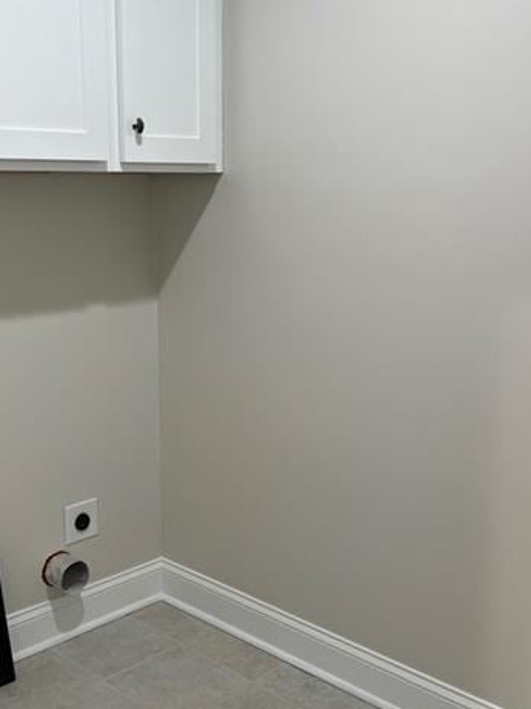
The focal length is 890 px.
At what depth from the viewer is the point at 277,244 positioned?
257 centimetres

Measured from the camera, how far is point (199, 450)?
2.93 meters

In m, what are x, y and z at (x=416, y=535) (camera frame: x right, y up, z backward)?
(0.40, -0.48, -2.37)

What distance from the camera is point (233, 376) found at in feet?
9.08

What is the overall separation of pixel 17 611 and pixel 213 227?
133 cm

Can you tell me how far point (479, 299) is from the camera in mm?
2145

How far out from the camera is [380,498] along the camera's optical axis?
7.98 ft

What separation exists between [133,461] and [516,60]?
1.73 metres

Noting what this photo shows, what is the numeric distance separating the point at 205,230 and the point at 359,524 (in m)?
1.01

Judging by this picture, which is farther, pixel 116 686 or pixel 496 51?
pixel 116 686

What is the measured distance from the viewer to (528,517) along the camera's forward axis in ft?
6.98

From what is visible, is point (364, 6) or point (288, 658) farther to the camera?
point (288, 658)

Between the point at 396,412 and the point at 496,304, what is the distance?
16.2 inches

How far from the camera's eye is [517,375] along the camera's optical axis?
2.10 meters

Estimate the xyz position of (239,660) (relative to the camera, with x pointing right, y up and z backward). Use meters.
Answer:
(-0.08, -0.94, -2.71)

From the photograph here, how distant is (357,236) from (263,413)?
641 mm

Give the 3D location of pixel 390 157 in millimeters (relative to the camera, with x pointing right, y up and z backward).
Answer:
(312, 494, -2267)

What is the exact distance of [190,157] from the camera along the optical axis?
2555 mm

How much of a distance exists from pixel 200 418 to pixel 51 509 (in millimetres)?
560

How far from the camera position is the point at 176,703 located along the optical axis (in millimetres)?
2476

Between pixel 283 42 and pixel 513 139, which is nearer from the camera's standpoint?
pixel 513 139
